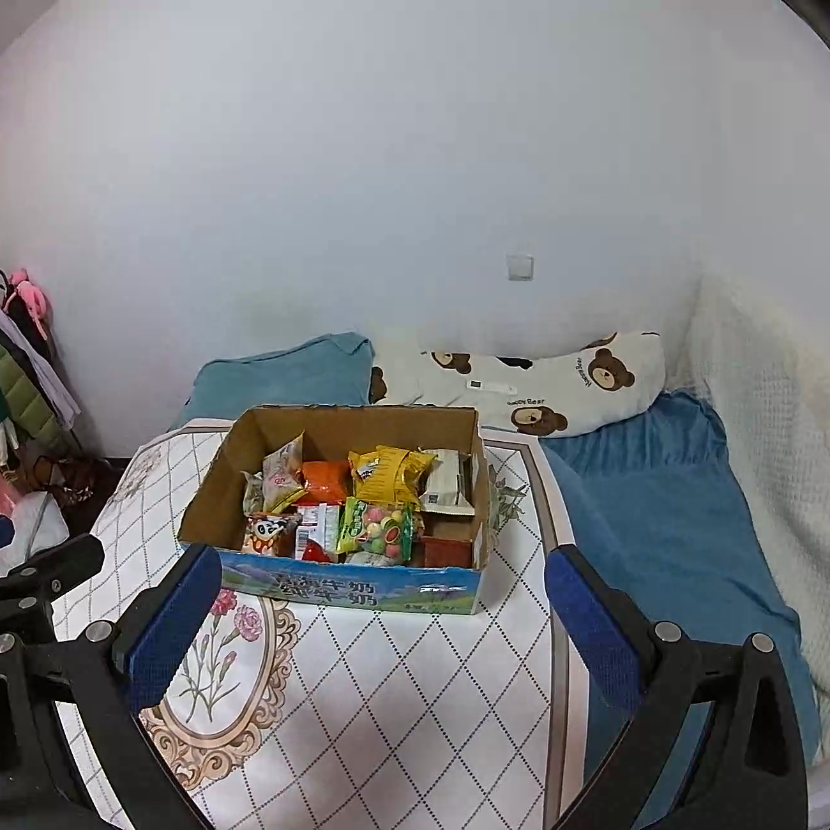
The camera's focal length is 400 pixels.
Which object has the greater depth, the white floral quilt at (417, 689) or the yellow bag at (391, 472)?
The yellow bag, it's more distant.

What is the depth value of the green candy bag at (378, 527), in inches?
Depth: 17.8 in.

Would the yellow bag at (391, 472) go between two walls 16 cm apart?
Yes.

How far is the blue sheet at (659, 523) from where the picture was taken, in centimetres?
About 79.6 cm from the camera.

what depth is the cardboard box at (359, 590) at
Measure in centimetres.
The cardboard box at (359, 590) sits about 39.1 cm away.

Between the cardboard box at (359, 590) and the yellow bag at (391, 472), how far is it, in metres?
About 0.152 m, straight-line.

